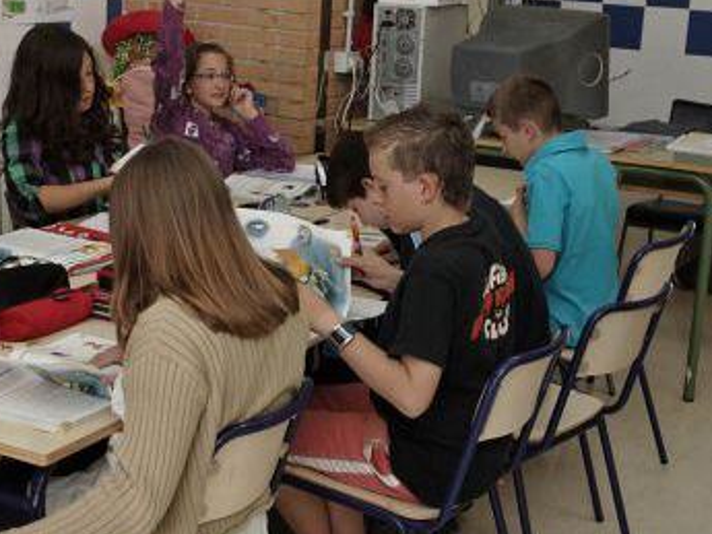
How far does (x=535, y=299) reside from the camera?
2.64 m

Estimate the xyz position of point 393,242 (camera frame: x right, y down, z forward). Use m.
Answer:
(0.09, -0.06, 3.40)

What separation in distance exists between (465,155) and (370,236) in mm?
999

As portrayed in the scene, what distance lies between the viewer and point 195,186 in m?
1.97

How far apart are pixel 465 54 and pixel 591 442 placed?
4.85ft

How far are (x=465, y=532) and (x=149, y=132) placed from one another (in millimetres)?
1727

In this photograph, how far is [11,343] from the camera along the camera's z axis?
242cm

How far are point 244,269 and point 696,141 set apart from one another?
10.4ft

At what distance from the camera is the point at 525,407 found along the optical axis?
2516 mm

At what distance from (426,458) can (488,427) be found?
0.46ft

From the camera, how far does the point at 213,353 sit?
193 centimetres

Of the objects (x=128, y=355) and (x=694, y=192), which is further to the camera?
(x=694, y=192)

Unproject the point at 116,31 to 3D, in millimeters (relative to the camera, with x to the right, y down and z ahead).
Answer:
(-901, -888, 4825)

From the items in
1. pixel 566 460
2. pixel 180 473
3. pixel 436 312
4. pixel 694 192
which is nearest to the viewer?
pixel 180 473

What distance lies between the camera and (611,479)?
3285 millimetres

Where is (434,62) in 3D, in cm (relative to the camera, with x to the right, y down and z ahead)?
(29, -76, 486)

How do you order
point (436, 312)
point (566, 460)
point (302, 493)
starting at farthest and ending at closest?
point (566, 460) > point (302, 493) > point (436, 312)

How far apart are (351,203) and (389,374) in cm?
98

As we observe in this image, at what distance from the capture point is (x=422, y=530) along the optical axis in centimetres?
247

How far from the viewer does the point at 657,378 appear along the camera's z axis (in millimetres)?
4594

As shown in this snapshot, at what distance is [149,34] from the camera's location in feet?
15.8

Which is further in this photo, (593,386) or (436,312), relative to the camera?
(593,386)

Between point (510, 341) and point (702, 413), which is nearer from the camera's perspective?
point (510, 341)
